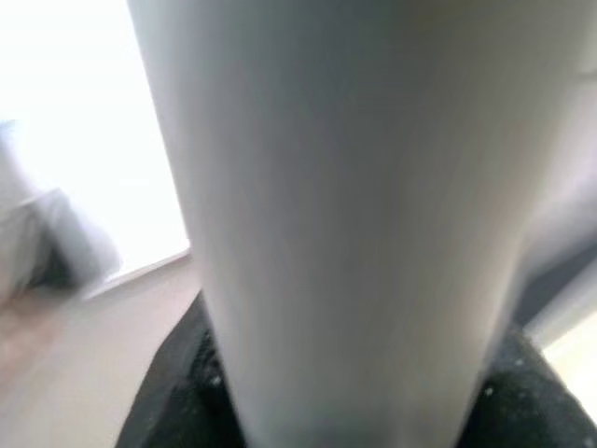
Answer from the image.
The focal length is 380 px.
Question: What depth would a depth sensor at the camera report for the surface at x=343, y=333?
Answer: approximately 5.5 centimetres

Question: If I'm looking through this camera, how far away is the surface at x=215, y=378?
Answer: approximately 6.1 centimetres

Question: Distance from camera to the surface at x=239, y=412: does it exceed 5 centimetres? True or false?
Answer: true

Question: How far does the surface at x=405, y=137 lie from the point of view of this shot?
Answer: approximately 4.4 centimetres

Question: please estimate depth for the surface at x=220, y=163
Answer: approximately 5.0 centimetres

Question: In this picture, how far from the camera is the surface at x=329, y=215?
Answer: approximately 4.7 centimetres

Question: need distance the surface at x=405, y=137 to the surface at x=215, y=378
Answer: approximately 4.7 centimetres

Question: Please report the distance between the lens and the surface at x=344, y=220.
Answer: approximately 4.7 centimetres

